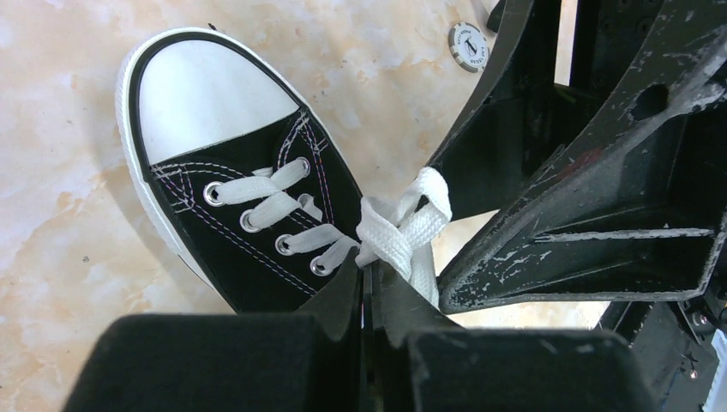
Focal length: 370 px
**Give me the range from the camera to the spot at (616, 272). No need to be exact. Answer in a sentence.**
The spot at (616, 272) sits 12 centimeters from the camera.

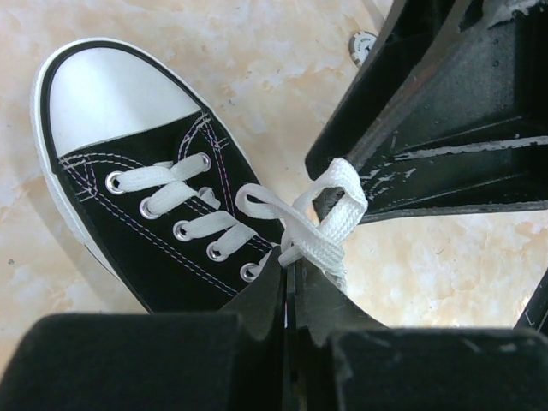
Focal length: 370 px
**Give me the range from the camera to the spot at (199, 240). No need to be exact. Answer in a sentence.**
The spot at (199, 240) sits 16 centimeters from the camera.

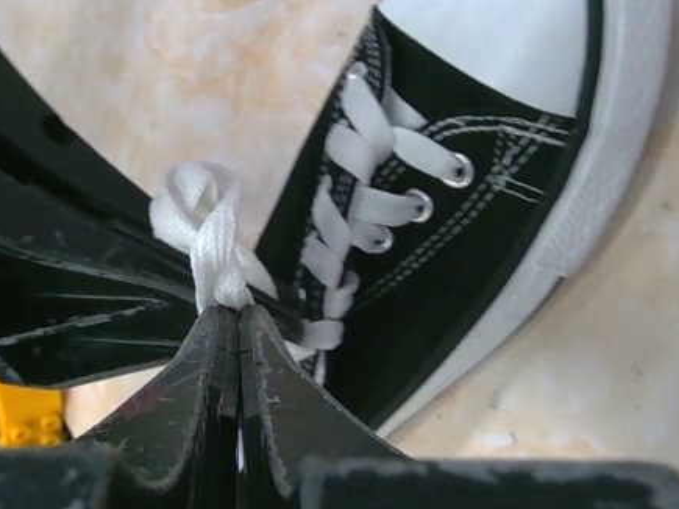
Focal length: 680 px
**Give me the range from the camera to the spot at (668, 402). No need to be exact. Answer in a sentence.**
The spot at (668, 402) sits 18 centimeters from the camera.

